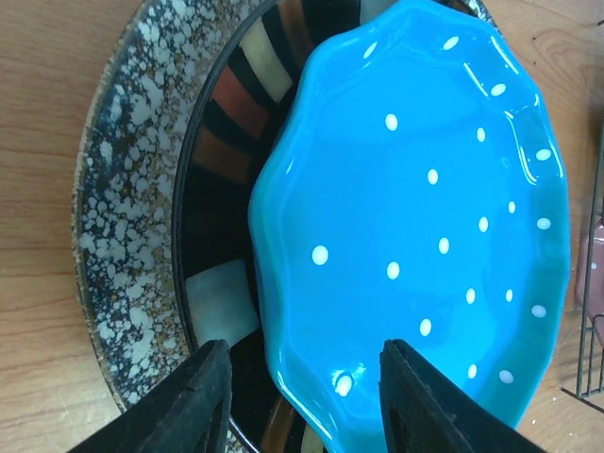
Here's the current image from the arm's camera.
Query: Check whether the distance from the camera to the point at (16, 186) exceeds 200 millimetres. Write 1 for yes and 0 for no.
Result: 0
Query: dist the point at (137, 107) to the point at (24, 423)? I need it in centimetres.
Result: The distance separating the point at (137, 107) and the point at (24, 423) is roughly 10.4 centimetres.
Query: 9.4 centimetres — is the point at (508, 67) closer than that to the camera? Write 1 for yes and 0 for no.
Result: 0
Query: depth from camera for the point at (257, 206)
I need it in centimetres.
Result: The depth of the point at (257, 206) is 10.3 centimetres.
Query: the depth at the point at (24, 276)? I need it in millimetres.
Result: Relative to the camera, the point at (24, 276) sits at a depth of 112 millimetres.
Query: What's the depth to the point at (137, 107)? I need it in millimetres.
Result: The camera sees the point at (137, 107) at a depth of 112 millimetres.
